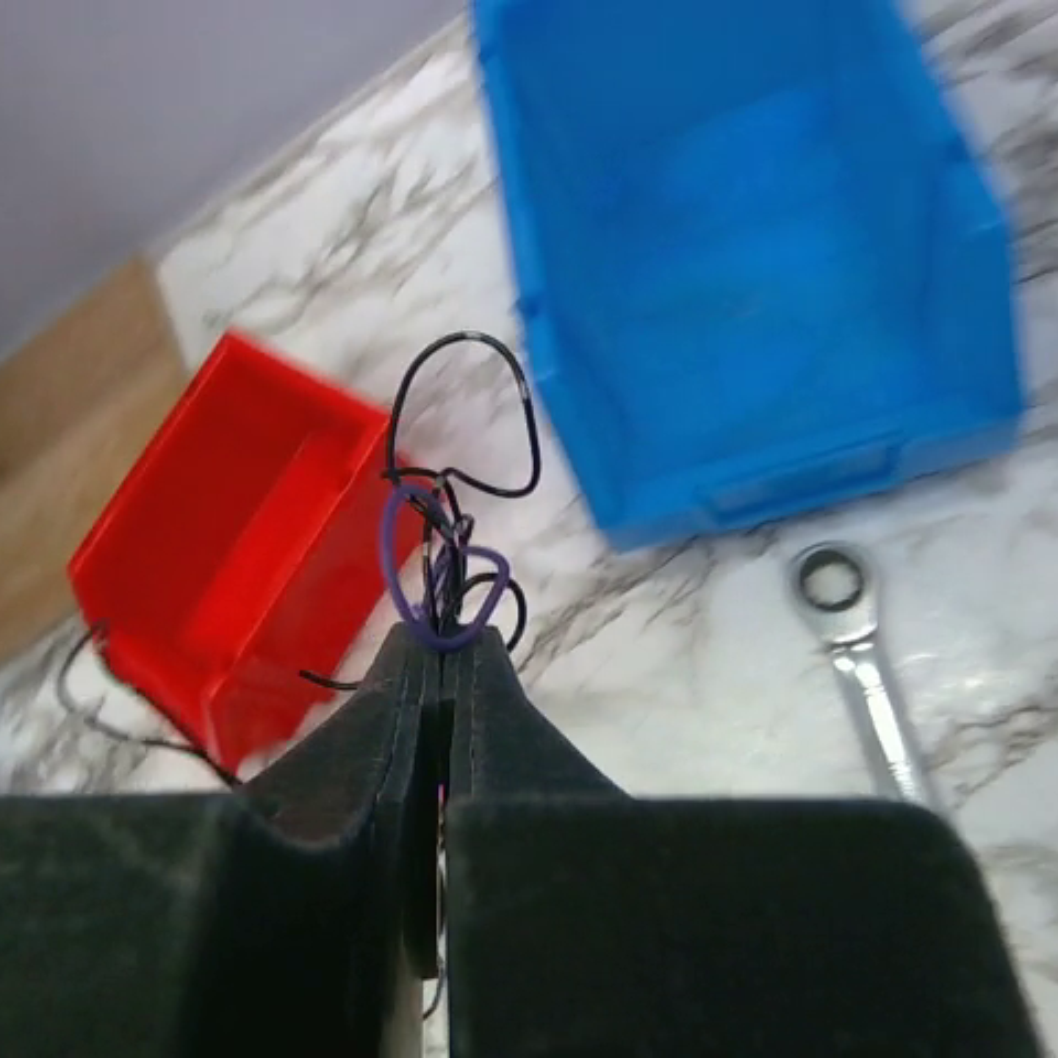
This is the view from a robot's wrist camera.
Give me the width of the red plastic bin, please. (Unit: inches) Round it. Just the number.
5
dist the silver wrench @ x=829, y=574 to the red plastic bin @ x=228, y=574? (Unit: inches) Round it. Just the number.
12
Give me the range from the camera to the silver wrench. (Unit: inches) Round it. Just the number.
13
